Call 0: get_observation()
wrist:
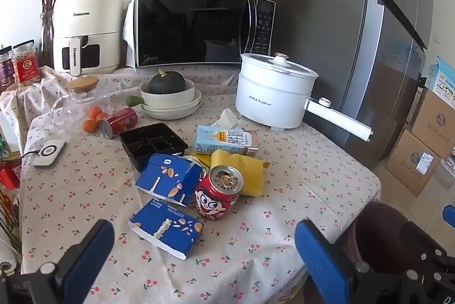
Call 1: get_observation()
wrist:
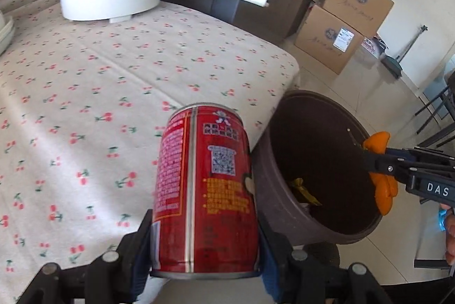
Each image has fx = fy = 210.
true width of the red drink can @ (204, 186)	45 mm.
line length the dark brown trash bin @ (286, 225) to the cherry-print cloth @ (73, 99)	302 mm.
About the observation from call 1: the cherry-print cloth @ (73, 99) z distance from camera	202 mm.
